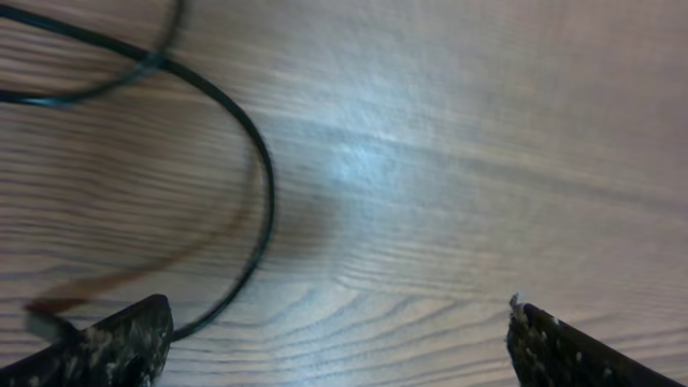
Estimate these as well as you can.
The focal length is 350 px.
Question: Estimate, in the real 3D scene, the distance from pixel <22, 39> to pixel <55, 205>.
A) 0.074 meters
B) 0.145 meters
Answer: A)

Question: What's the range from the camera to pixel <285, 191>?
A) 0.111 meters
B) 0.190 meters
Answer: B)

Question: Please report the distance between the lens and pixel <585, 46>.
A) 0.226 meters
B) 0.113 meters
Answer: A)

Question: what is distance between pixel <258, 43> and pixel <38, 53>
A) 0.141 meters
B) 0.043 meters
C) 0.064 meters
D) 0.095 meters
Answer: D)

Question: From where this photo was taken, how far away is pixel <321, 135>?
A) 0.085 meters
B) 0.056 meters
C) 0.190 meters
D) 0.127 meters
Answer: C)

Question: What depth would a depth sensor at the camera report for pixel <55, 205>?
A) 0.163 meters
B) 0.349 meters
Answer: A)

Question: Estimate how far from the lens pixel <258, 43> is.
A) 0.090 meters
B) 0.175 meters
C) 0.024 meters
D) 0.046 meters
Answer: B)

